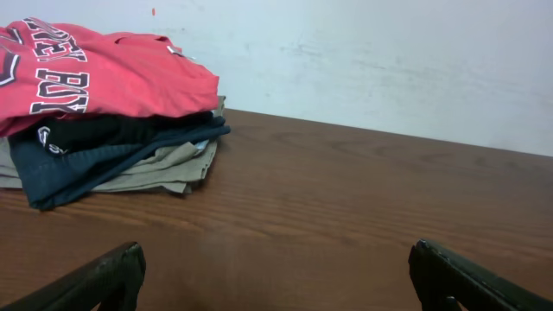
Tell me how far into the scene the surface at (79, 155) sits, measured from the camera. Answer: 12.0 inches.
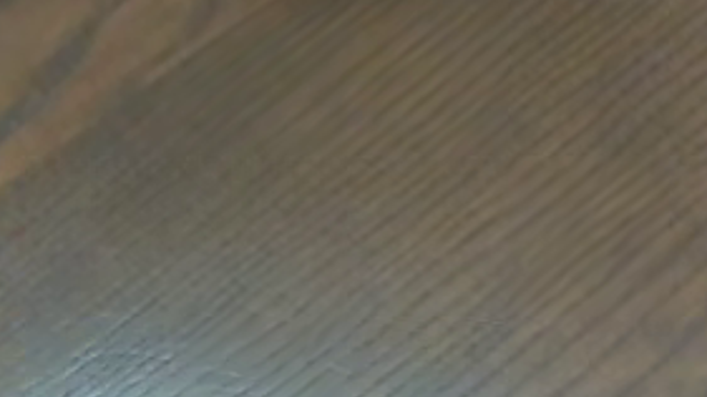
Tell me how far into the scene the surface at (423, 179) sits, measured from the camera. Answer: 9.6 inches.
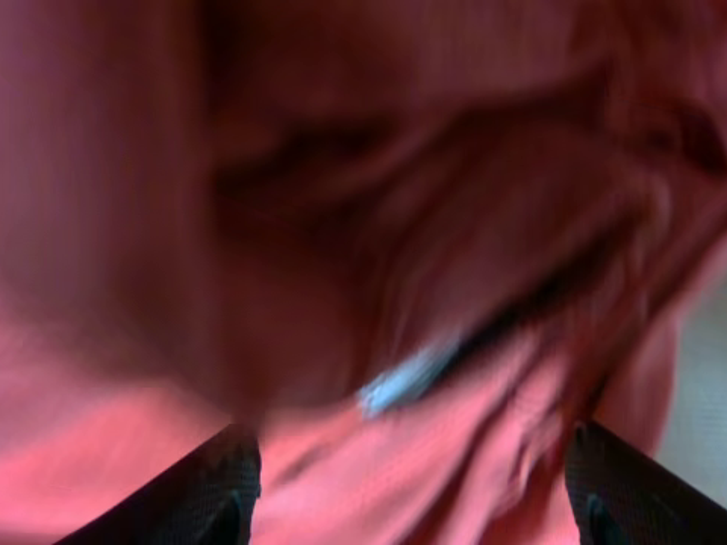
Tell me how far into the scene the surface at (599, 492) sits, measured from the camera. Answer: 3.0 inches.
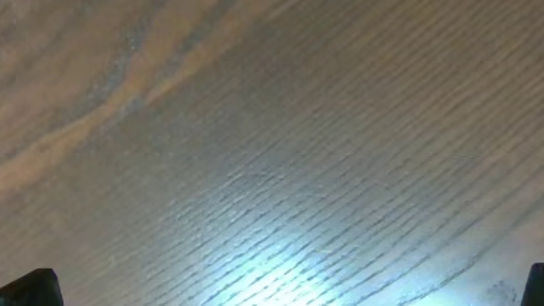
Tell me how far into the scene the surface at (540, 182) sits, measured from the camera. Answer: 9.3 inches.
